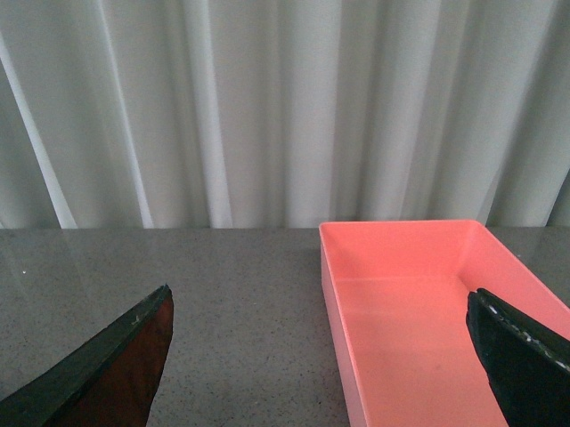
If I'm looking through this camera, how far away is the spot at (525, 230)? 698 mm
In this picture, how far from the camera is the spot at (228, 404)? 385 mm
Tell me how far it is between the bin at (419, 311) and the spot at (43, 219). 750 mm
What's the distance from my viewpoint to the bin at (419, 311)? 501 mm
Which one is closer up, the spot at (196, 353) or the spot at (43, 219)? the spot at (196, 353)
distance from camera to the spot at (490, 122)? 597 mm
